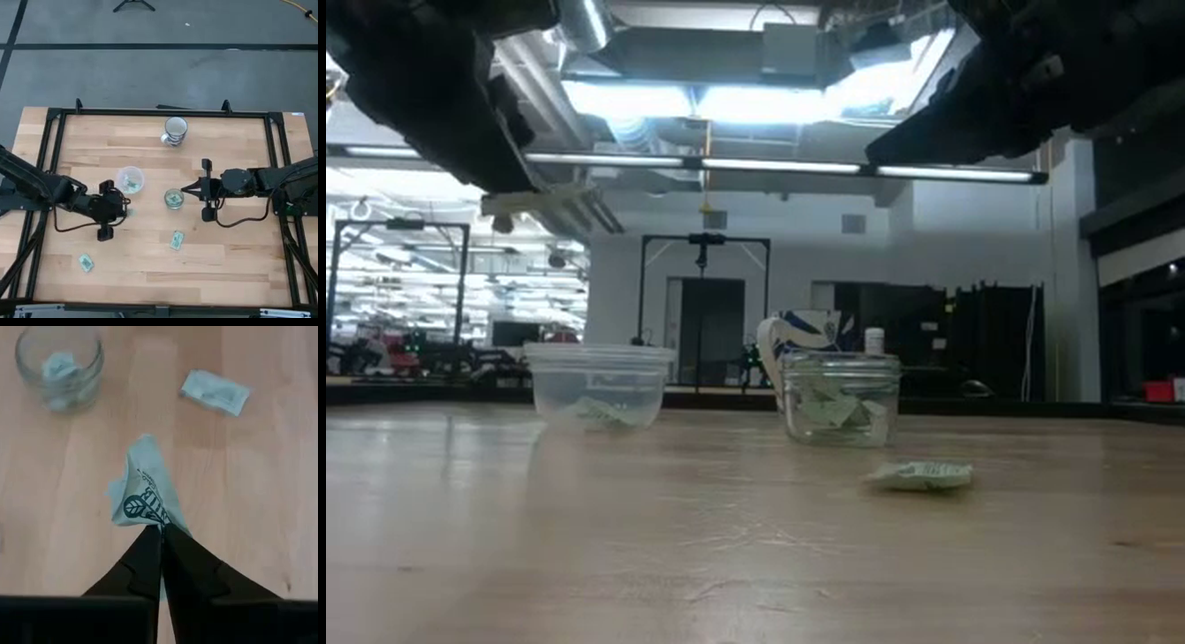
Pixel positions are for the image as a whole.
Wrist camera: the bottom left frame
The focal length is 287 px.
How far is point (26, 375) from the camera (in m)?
0.228
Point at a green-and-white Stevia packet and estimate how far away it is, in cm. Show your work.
Location: (144, 494)
Opposite edges: (111, 504), (172, 483)
Size in pixels = sqrt((172 - 111)^2 + (504 - 483)^2) = 65 px
Real size: about 2.5 cm
Depth = focal length * real size / size in pixels = 287 * 2.5 / 65 = 11.0 cm
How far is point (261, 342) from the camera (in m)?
0.309
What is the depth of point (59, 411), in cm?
26.4
